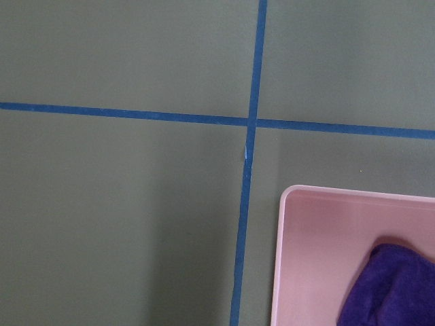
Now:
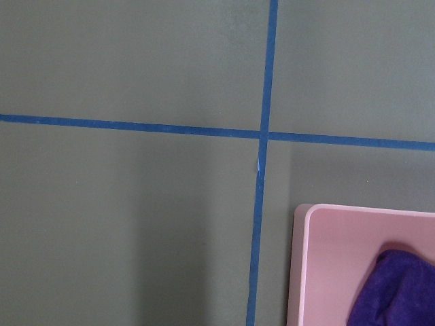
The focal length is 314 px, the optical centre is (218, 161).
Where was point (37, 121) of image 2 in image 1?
[32, 109]
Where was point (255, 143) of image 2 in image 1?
[244, 131]
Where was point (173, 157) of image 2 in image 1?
[160, 144]
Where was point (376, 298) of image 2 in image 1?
[369, 296]
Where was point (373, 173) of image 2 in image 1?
[367, 162]
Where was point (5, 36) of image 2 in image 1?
[7, 29]
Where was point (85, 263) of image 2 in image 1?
[71, 250]
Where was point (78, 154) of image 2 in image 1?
[69, 141]
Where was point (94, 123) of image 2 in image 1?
[84, 111]
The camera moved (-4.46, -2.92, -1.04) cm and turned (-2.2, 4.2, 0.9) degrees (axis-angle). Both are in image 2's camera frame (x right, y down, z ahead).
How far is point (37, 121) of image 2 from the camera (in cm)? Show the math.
Same point in image 1: (32, 109)
Lens distortion: small
Corrected for the turn = (32, 109) rotated by (2.2, -4.2, -0.9) degrees = (-3, 97)
Parallax in x = -3 − 37 = -40 px
Pixels from centre = -3 − 218 = -221 px
Depth = (focal length × move right − pixels from centre × move ahead) / parallax = (314 × (-4.46) − (-221) × (-1.04)) / (-40) = (-1400.44 − 229.84) / (-40) = -1630.28 / (-40) = 40.8 cm
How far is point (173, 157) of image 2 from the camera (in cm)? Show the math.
Same point in image 1: (160, 144)
Lens distortion: small
Corrected for the turn = (160, 144) rotated by (2.2, -4.2, -0.9) degrees = (135, 133)
Parallax in x = 135 − 173 = -38 px
Pixels from centre = 135 − 218 = -83 px
Depth = (focal length × move right − pixels from centre × move ahead) / parallax = (314 × (-4.46) − (-83) × (-1.04)) / (-38) = (-1400.44 − 86.32) / (-38) = -1486.76 / (-38) = 39.1 cm
